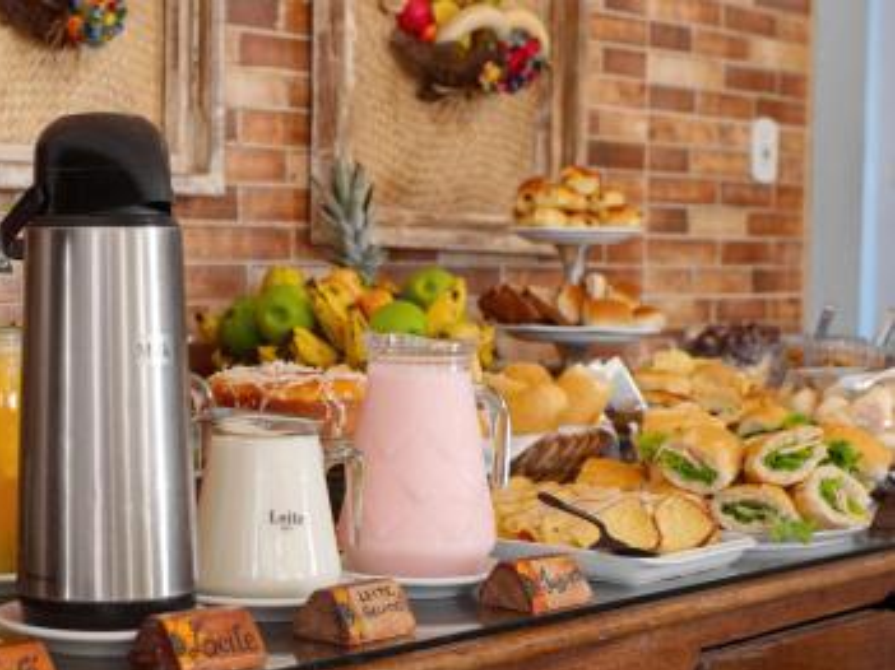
(1) Length of the pink strawberry milk jar seen at [424, 462] (longest side) in m? Answer in a sentence.
Solution: My estimate is 0.19 m.
